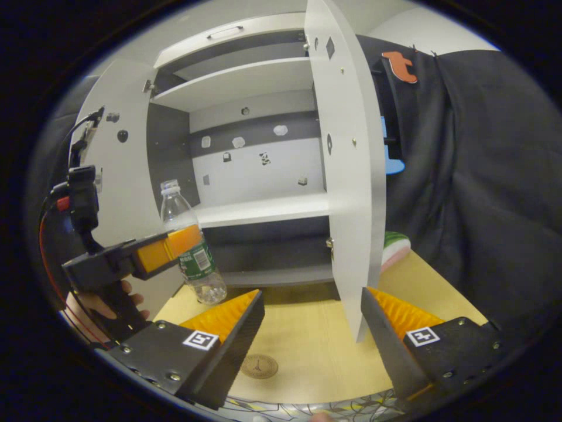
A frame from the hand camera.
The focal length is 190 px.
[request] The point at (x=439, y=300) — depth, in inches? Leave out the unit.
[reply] 14.4
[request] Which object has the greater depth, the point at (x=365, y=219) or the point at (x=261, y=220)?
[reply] point at (x=261, y=220)
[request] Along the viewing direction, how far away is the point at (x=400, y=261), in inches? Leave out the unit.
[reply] 24.3
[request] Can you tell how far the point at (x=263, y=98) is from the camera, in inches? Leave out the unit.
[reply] 24.2
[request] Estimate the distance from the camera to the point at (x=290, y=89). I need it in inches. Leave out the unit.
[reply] 23.2
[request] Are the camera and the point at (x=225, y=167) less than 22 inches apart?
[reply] nope
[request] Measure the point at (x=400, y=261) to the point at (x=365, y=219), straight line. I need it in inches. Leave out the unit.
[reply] 24.8
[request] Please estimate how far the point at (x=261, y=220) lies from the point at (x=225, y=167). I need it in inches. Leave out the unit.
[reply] 15.1
